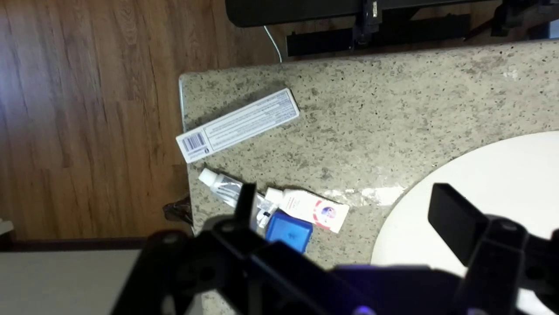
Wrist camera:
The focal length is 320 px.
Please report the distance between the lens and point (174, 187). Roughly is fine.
1.3 meters
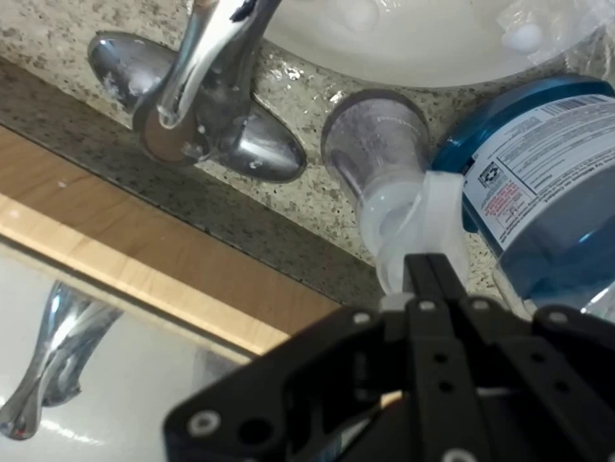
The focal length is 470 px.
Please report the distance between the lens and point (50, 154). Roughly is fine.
0.3 meters
